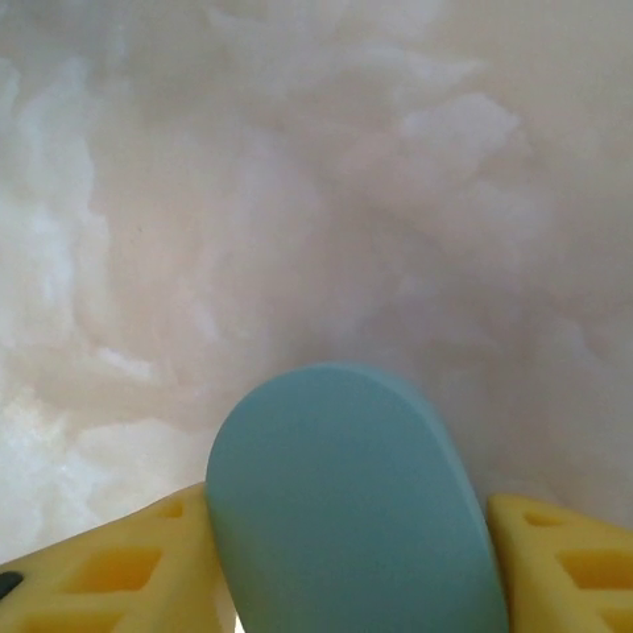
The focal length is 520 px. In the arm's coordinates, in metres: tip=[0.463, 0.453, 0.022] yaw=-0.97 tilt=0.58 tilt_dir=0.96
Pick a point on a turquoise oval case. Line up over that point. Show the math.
Turquoise oval case: pixel (348, 520)
Where the gripper would land: (365, 518)
Error right in the picture ≈ 0.001 m
Error up in the picture ≈ 0.005 m
Picture right, in the arm's axes = (cos(yaw), sin(yaw)) = (cos(-0.97), sin(-0.97)) = (0.565, -0.825)
Picture up, in the arm's axes = (-sin(yaw), cos(yaw)) = (0.825, 0.565)
Move = error right × picture right + error up × picture up = 0.001 × (0.565, -0.825) + 0.005 × (0.825, 0.565) = (0.005, 0.002) m
Goal = tip + move = (0.463, 0.453) + (0.005, 0.002) = (0.468, 0.455) m
Length of the move = √(0.005² + 0.002²) = 0.005 m
Lined up before the move (within 0.02 m)? 0.005 < 0.02, so yes
